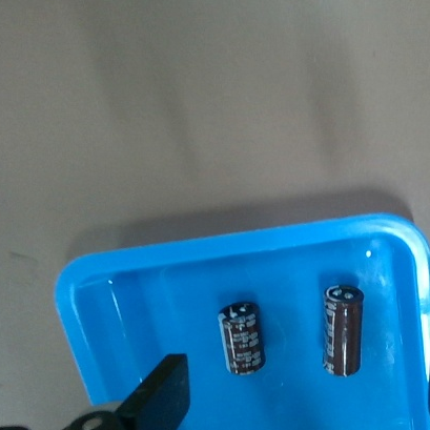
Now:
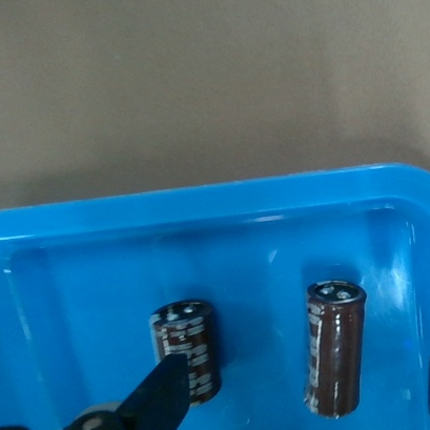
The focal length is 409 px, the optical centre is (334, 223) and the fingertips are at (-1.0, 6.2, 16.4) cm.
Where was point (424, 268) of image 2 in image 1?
[401, 276]
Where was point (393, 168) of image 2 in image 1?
[379, 218]
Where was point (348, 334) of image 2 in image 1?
[352, 322]
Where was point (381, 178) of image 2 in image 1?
[371, 224]
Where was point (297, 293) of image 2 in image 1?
[315, 294]
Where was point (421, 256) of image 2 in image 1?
[399, 267]
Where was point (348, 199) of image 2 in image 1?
[350, 236]
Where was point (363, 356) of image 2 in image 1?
[362, 335]
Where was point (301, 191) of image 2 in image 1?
[321, 234]
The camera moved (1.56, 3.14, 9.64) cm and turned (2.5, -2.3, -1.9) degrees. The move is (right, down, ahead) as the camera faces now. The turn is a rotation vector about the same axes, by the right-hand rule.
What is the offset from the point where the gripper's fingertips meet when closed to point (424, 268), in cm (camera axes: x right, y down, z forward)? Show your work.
In image 1: (401, 276)
Lens distortion: small
Corrected for the turn = (401, 276) rotated by (-2.5, 2.3, 1.9) degrees = (416, 297)
Parallax in y = 297 - 268 = 29 px
Pixels from centre = 297 - 223 = 74 px
Depth = (focal length * move down - pixels from centre * move ahead) / parallax = (409 * 3.14 - 74 * 9.64) / 29 = (1284.26 - 713.36) / 29 = 570.9 / 29 = 19.7 cm
Right of the camera = (x - centre x) * depth / focal length = (424 - 334) * 19.7 / 409 = 4.3 cm
Down from the camera = (y - centre y) * depth / focal length = (268 - 223) * 19.7 / 409 = 2.2 cm
Offset = (right, down, depth) - fingertips = (4.3, 2.2, 19.7) - (-1.0, 6.2, 16.4) = (5.3, -4.0, 3.3) cm
Would closing now pinch that exact spot? no
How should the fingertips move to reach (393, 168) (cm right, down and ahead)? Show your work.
In image 1: (379, 218)
Lens distortion: small
Corrected for the turn = (379, 218) rotated by (-2.5, 2.3, 1.9) degrees = (396, 238)
Parallax in y = 238 - 168 = 70 px
Pixels from centre = 238 - 223 = 15 px
Depth = (focal length * move down - pixels from centre * move ahead) / parallax = (409 * 3.14 - 15 * 9.64) / 70 = (1284.26 - 144.6) / 70 = 1139.66 / 70 = 16.3 cm
Right of the camera = (x - centre x) * depth / focal length = (393 - 334) * 16.3 / 409 = 2.4 cm
Down from the camera = (y - centre y) * depth / focal length = (168 - 223) * 16.3 / 409 = -2.2 cm
Offset = (right, down, depth) - fingertips = (2.4, -2.2, 16.3) - (-1.0, 6.2, 16.4) = (3.4, -8.4, -0.1) cm
Would closing now pinch that exact spot? no
